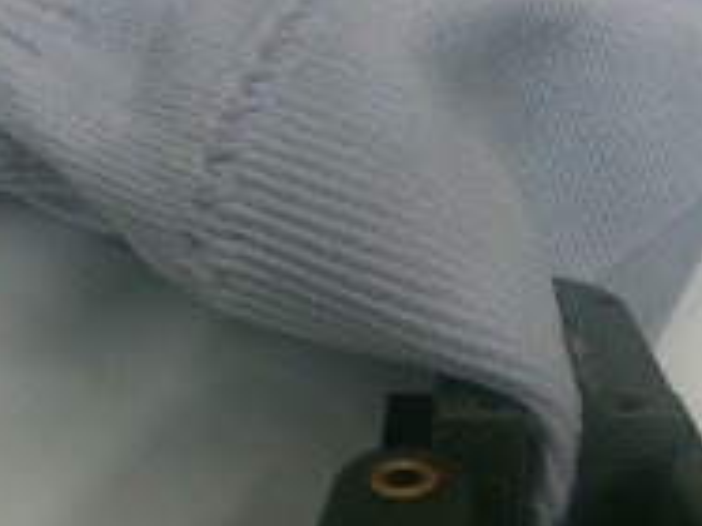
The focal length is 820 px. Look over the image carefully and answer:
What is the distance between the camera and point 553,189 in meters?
0.111

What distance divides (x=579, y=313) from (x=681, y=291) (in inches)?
1.90

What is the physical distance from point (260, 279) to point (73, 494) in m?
0.057

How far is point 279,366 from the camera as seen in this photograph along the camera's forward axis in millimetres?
123

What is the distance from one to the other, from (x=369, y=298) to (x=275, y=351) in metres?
0.041

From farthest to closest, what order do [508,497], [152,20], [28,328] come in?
1. [28,328]
2. [152,20]
3. [508,497]

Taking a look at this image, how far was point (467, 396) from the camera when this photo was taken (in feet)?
0.271

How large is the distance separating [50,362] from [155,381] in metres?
0.017

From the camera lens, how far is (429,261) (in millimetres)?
84

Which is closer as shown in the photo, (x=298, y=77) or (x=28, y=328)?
(x=298, y=77)

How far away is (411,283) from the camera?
0.276ft

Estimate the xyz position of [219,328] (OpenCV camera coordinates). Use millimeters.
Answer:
(-21, 11, 133)

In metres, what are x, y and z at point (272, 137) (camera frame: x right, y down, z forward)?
(-0.008, -0.013, 0.089)

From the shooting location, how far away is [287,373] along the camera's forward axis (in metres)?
0.122

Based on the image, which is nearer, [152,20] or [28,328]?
[152,20]

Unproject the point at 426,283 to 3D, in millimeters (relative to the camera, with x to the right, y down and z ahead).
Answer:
(8, 2, 84)

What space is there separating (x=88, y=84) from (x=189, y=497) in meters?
0.061

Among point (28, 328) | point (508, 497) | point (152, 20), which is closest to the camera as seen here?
point (508, 497)

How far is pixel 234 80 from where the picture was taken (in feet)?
0.305

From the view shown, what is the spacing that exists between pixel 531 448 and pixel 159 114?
5.5 cm

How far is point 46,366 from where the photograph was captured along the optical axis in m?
0.133

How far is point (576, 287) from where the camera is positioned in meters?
0.106

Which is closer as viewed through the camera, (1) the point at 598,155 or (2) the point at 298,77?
(2) the point at 298,77
